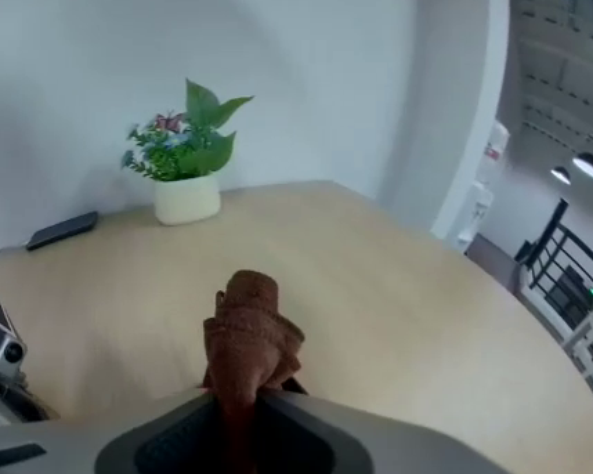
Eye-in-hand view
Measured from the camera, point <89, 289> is 7 inches away.
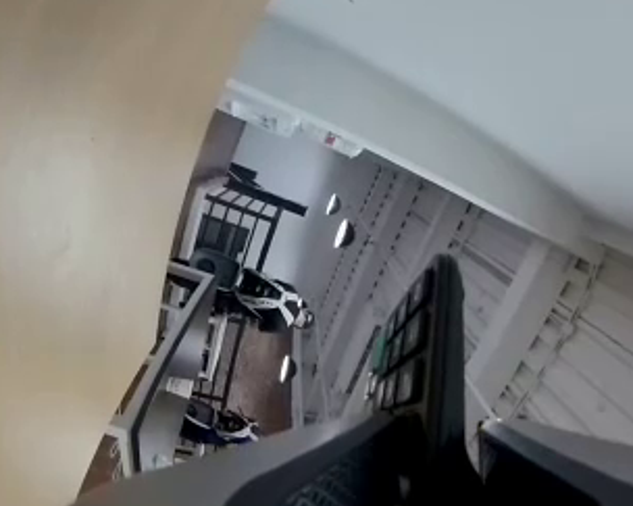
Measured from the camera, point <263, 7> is 26 inches away.
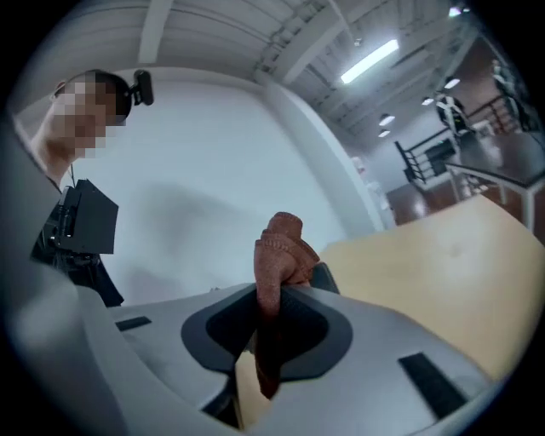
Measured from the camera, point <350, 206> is 47 inches away.
